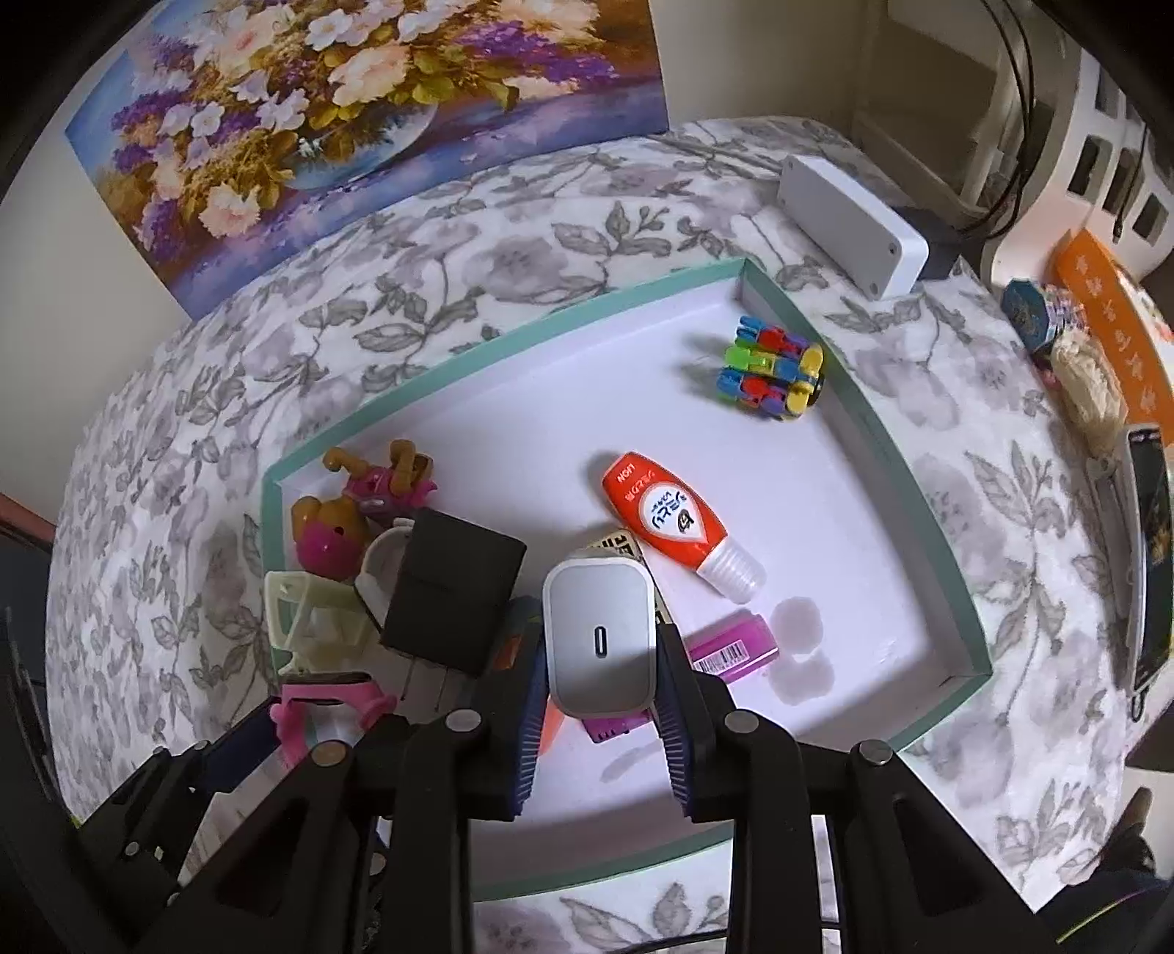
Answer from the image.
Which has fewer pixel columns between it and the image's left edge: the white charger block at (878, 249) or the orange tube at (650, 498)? The orange tube
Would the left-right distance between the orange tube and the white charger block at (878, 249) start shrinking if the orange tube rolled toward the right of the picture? Yes
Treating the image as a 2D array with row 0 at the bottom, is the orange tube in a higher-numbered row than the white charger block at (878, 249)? No
